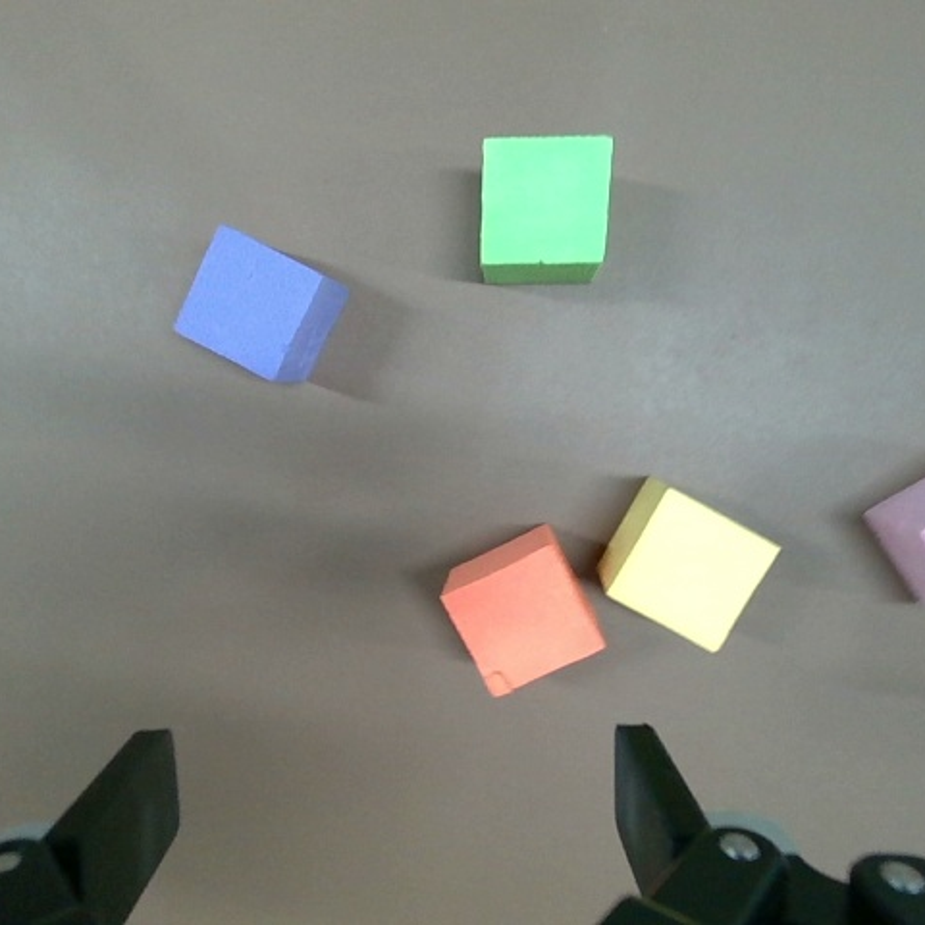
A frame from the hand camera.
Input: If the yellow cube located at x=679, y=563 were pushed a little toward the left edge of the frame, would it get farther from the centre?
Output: no
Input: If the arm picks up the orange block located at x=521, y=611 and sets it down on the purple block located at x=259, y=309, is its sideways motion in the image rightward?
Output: no
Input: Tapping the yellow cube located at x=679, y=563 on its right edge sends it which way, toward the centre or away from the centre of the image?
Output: toward the centre
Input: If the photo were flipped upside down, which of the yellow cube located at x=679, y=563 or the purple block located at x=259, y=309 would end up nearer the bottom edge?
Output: the purple block
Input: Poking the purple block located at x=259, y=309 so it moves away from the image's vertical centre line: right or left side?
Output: right
